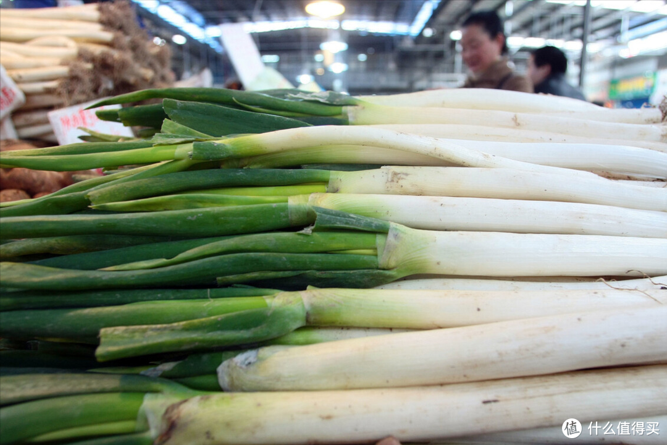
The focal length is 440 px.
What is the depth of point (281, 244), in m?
0.655
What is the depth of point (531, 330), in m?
0.601
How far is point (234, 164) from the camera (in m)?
0.742
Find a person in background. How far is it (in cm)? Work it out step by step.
Position in the image: (489, 55)
Edge pixels: (471, 15), (505, 89)
Apparent span = sqrt((505 - 471)**2 + (89 - 15)**2) = 81 px
True span ~ 35.0 cm
Distance from the camera = focal length * true span / apparent span = 440 * 35.0 / 81 = 190.1 cm
